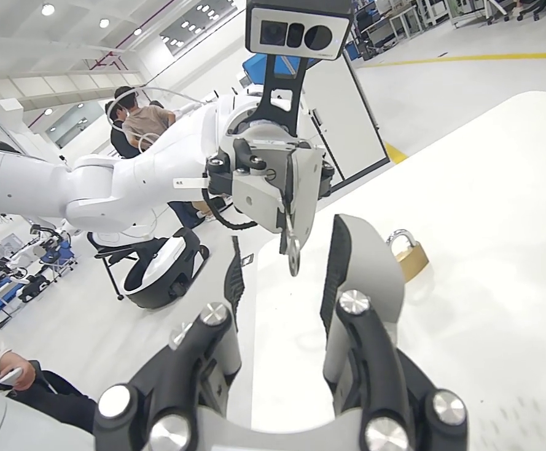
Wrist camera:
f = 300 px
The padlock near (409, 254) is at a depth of 33.5 cm.
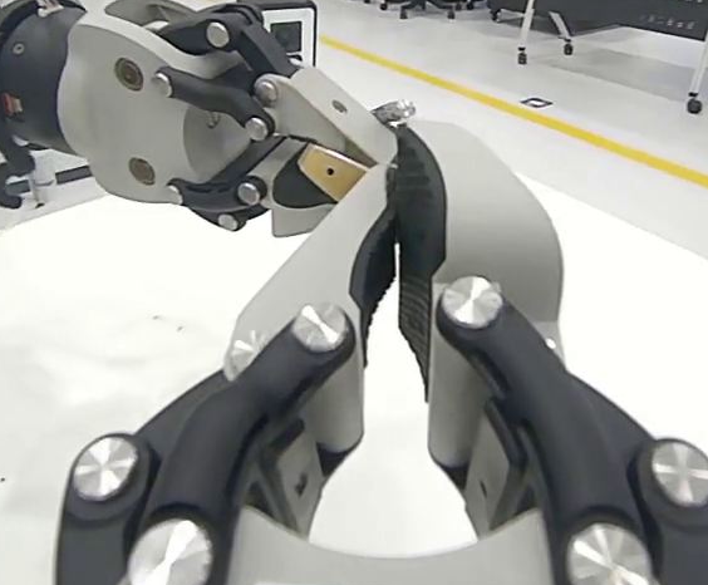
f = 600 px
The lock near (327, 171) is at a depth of 20.1 cm.
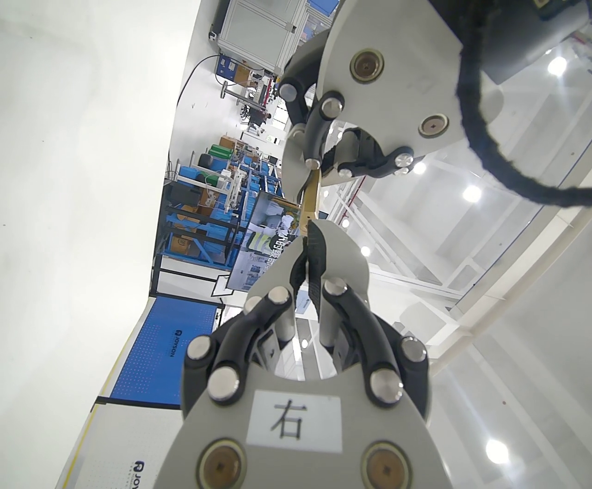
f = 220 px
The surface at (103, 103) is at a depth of 19.4 cm.
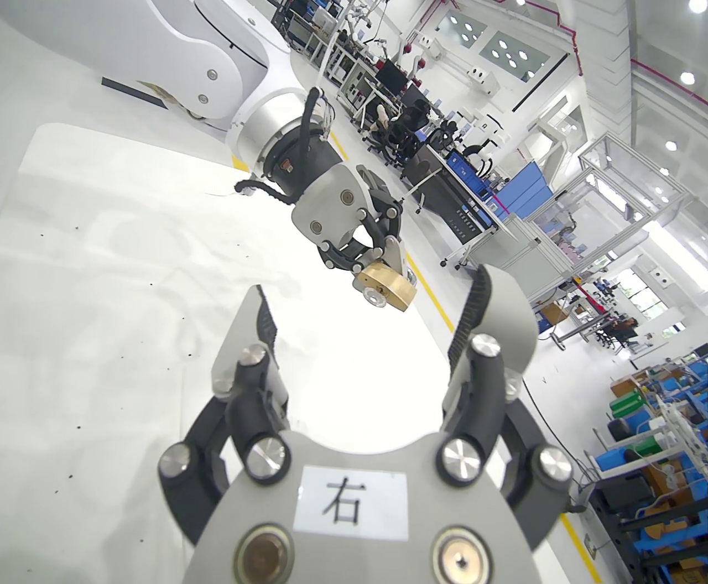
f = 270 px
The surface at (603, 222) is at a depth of 280.8 cm.
